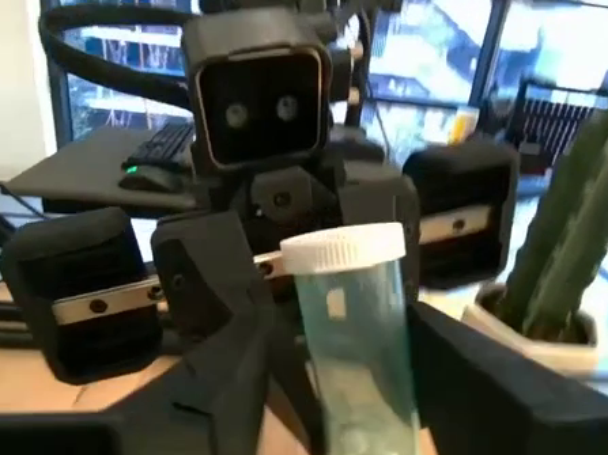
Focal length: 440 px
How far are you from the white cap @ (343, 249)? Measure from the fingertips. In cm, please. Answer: 2.8 cm
